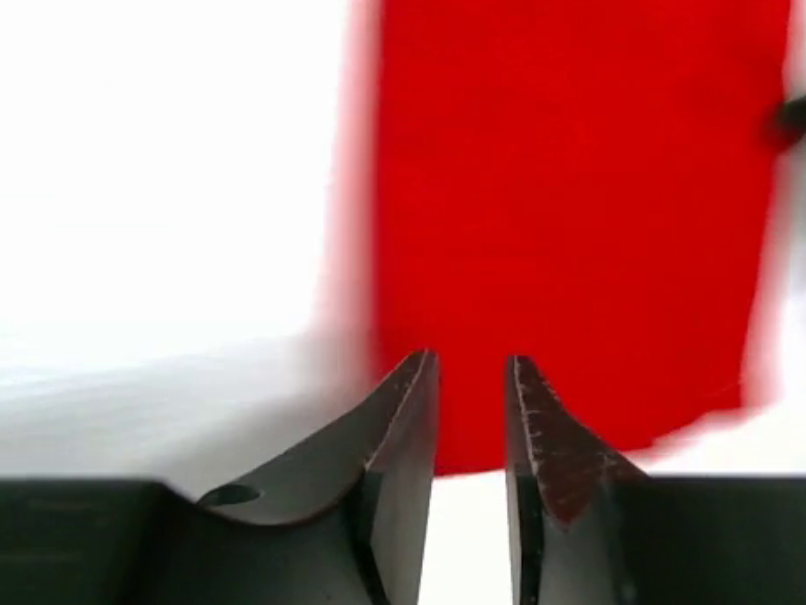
Robot self-check: advance 0.03 meters in gripper direction; still short of the red hem seen at (472, 453)?
no
